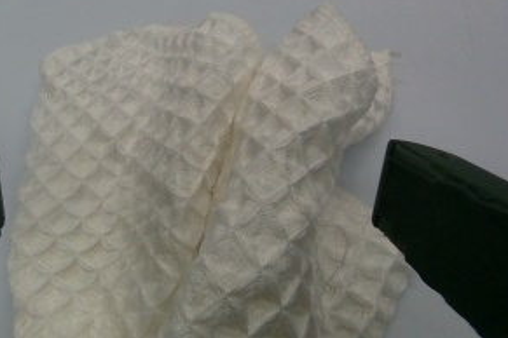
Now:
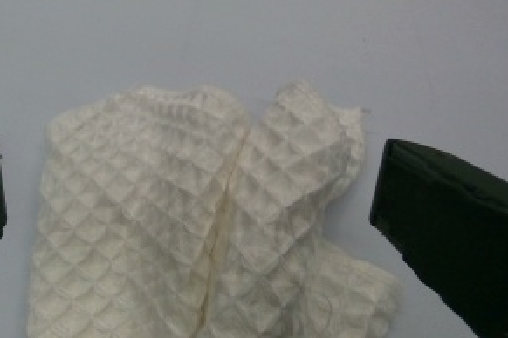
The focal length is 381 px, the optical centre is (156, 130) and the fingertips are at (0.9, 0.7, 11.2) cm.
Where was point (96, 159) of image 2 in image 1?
[92, 92]
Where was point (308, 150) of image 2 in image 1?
[328, 76]
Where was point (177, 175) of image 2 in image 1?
[177, 104]
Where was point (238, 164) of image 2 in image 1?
[247, 94]
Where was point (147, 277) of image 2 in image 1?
[140, 216]
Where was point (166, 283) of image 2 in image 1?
[159, 220]
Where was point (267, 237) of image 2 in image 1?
[277, 164]
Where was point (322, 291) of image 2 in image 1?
[334, 241]
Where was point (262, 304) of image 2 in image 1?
[266, 235]
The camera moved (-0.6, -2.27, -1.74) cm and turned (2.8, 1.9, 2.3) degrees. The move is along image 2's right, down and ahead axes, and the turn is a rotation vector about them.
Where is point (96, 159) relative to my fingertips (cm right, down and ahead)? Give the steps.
Same point in image 1: (92, 92)
Lens distortion: small
Corrected for the turn = (92, 92) rotated by (-2.8, -1.9, -2.3) degrees = (78, 113)
Shift in y = 113 − 159 = -46 px
Pixels from centre = 113 − 130 = -17 px
Depth = (focal length × move down − pixels from centre × move ahead) ÷ shift = (381 × (-2.27) − (-17) × (-1.74)) ÷ (-46) = (-864.87 − 29.58) ÷ (-46) = -894.45 ÷ (-46) = 19.4 cm
Right of the camera = (x − centre x) × depth ÷ focal length = (96 − 156) × 19.4 ÷ 381 = -3.1 cm
Down from the camera = (y − centre y) × depth ÷ focal length = (159 − 130) × 19.4 ÷ 381 = 1.5 cm
Offset = (right, down, depth) − fingertips = (-3.1, 1.5, 19.4) − (0.9, 0.7, 11.2) = (-4.0, 0.8, 8.2) cm
If I closed now, would that point be between the fingertips? no
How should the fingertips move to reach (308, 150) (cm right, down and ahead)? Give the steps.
Same point in image 1: (328, 76)
Lens distortion: small
Corrected for the turn = (328, 76) rotated by (-2.8, -1.9, -2.3) degrees = (310, 89)
Shift in y = 89 − 150 = -61 px
Pixels from centre = 89 − 130 = -41 px
Depth = (focal length × move down − pixels from centre × move ahead) ÷ shift = (381 × (-2.27) − (-41) × (-1.74)) ÷ (-61) = (-864.87 − 71.34) ÷ (-61) = -936.21 ÷ (-61) = 15.3 cm
Right of the camera = (x − centre x) × depth ÷ focal length = (308 − 156) × 15.3 ÷ 381 = 6.1 cm
Down from the camera = (y − centre y) × depth ÷ focal length = (150 − 130) × 15.3 ÷ 381 = 0.8 cm
Offset = (right, down, depth) − fingertips = (6.1, 0.8, 15.3) − (0.9, 0.7, 11.2) = (5.2, 0.1, 4.1) cm
If I closed now, would that point be between the fingertips? no
